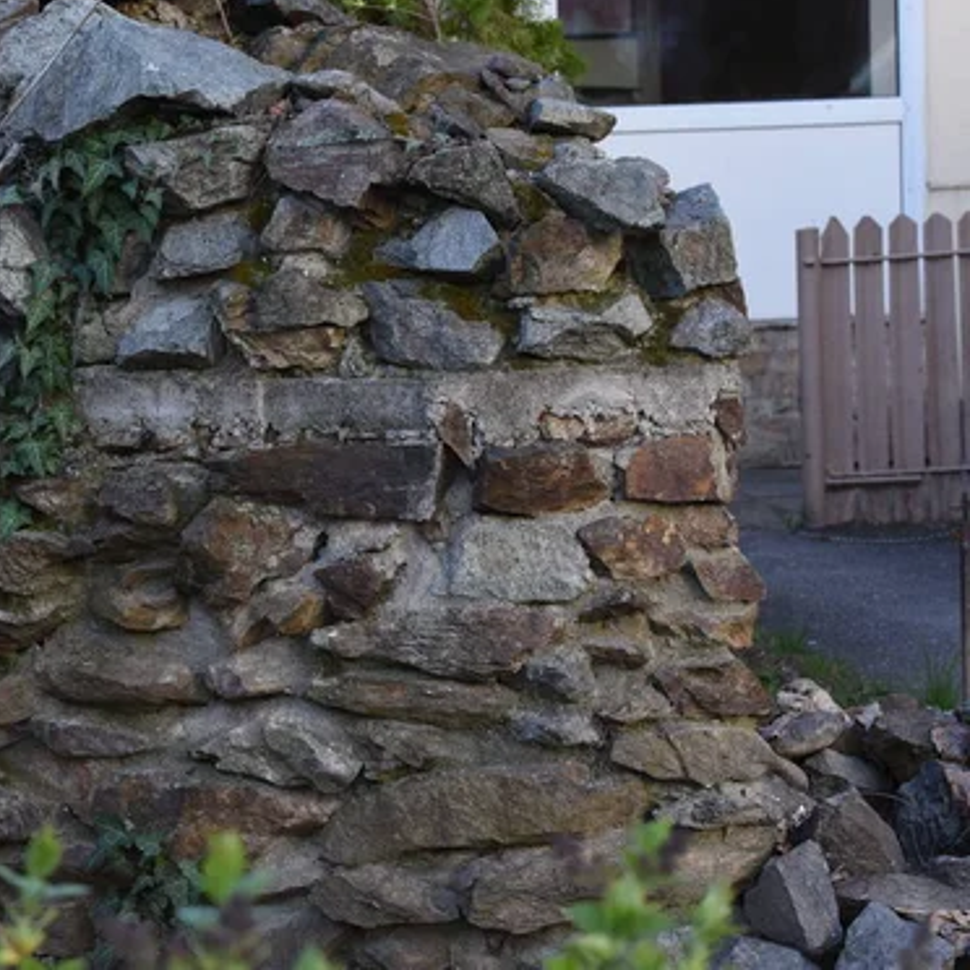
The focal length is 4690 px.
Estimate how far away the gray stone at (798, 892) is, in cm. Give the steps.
Edges: (811, 840), (811, 957)
Real span ~ 19.4 cm
Apparent span = 957 - 840 = 117 px
Depth = focal length * real span / apparent span = 4690 * 19.4 / 117 = 777.7 cm
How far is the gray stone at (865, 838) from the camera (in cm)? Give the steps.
Edges: (814, 837), (896, 837)
Real span ~ 14.4 cm
Apparent span = 896 - 814 = 82 px
Depth = focal length * real span / apparent span = 4690 * 14.4 / 82 = 823.6 cm
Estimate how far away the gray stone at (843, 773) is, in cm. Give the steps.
Edges: (804, 760), (890, 784)
Real span ~ 17.2 cm
Apparent span = sqrt((890 - 804)**2 + (784 - 760)**2) = 89 px
Depth = focal length * real span / apparent span = 4690 * 17.2 / 89 = 906.4 cm
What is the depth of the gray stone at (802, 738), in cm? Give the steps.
Edges: (771, 747), (846, 715)
Real span ~ 15.4 cm
Apparent span = sqrt((846 - 771)**2 + (747 - 715)**2) = 82 px
Depth = focal length * real span / apparent span = 4690 * 15.4 / 82 = 880.8 cm
